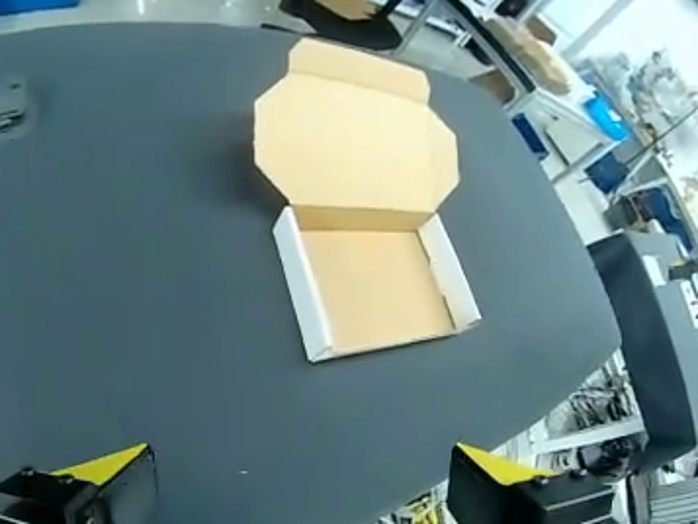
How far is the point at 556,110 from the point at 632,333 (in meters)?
0.957

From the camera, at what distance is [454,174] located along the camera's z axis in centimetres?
50.2

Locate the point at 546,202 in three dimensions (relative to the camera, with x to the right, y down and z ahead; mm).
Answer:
(416, -133, 792)

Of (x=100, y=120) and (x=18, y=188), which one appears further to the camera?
(x=100, y=120)

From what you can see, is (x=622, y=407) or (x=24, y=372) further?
(x=622, y=407)

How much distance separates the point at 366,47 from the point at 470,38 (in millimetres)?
2497

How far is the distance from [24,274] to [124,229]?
0.101 metres

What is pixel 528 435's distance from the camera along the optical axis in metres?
1.501

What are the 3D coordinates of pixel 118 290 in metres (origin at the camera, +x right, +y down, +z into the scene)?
(-0.191, 0.020, 0.304)

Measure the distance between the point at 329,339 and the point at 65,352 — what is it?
0.713 feet

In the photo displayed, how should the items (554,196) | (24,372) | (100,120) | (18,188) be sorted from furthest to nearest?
(554,196)
(100,120)
(18,188)
(24,372)

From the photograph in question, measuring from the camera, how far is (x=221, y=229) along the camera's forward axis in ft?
1.255

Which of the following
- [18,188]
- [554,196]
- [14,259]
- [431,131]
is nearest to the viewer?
[14,259]

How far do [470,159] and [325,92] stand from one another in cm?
38.0

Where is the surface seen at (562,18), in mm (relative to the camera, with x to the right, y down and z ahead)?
(2118, -2412, 3106)

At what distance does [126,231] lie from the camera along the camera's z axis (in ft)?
1.091

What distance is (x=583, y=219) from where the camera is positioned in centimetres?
298.7

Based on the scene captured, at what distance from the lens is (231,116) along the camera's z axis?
46.7cm

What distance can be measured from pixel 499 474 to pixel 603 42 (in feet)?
15.941

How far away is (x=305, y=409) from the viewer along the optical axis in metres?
0.335

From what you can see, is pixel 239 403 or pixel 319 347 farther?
pixel 319 347

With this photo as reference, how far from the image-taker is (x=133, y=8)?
165.6 centimetres

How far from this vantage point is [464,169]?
66.7 cm
